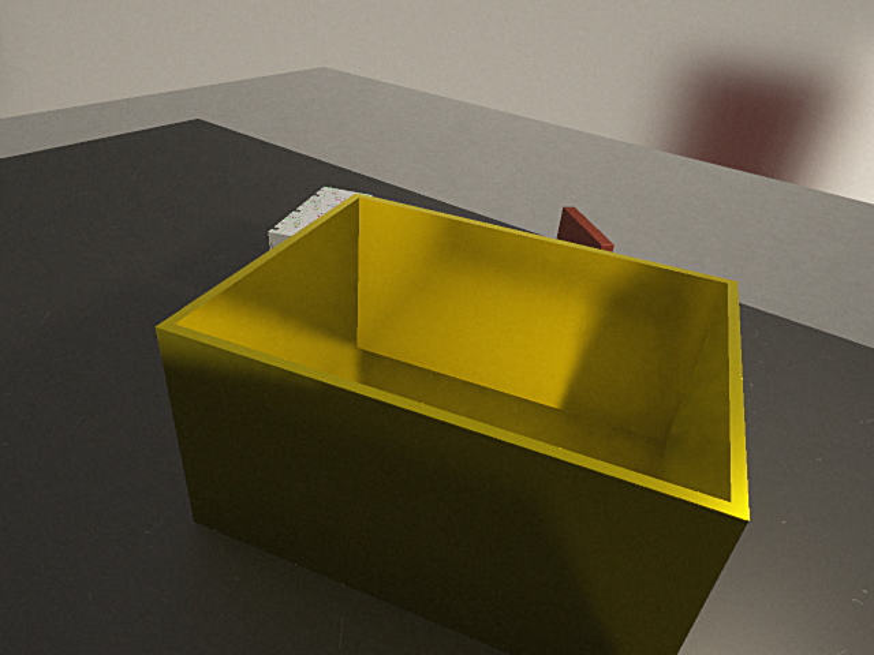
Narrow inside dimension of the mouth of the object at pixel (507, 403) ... 26.4 cm
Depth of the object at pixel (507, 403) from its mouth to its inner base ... 18.4 cm
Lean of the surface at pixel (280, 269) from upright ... 0°
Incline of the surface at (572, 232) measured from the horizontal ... 90°
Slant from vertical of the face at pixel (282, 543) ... 0°
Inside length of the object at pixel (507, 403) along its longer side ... 35.0 cm
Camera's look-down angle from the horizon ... 33°
